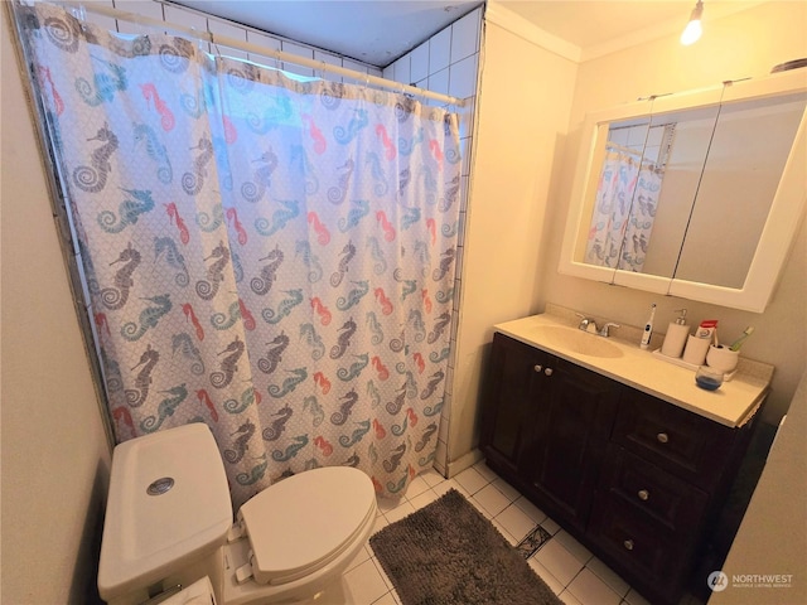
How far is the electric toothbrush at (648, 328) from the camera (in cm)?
145.4
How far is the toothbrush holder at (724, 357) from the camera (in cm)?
121.7
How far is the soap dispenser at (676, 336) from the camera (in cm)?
135.4
